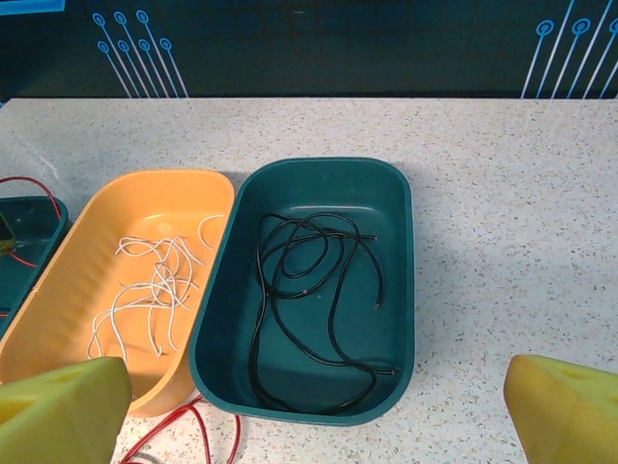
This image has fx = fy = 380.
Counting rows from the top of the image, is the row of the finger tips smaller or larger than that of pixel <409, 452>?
smaller
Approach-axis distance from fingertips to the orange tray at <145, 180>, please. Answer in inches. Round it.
approx. 13 inches
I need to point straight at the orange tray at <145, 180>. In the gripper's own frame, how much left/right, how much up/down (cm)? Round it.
19 centimetres left, then 6 centimetres down
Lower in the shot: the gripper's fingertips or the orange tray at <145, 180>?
the gripper's fingertips
